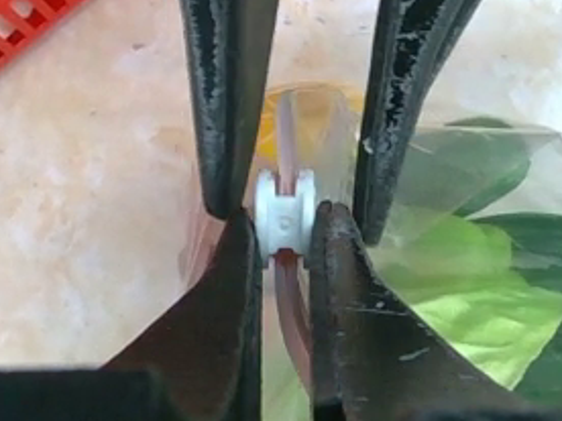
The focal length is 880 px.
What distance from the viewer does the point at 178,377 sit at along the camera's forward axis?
0.081 meters

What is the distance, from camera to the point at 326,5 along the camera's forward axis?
46.7cm

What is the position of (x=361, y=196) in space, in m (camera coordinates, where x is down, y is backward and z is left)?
(-0.003, -0.144, -0.013)

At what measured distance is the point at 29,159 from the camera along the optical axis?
0.477 metres

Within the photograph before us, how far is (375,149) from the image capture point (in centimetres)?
13.5

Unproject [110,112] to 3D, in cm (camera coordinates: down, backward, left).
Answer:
(-5.3, -47.5, 9.2)

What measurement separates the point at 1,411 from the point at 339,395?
4.7cm

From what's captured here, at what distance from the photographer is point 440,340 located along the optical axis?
0.094m

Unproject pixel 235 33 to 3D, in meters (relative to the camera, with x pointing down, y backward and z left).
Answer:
(-0.027, -0.132, 0.007)

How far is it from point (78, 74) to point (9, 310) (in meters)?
0.130

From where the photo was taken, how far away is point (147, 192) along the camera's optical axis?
1.520 feet

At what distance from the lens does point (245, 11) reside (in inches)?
5.33

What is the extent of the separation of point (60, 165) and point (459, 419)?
1.505 ft

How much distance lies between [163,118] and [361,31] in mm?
115

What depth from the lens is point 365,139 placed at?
13.5cm

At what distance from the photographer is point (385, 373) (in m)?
0.084

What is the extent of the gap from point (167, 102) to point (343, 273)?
0.368 metres
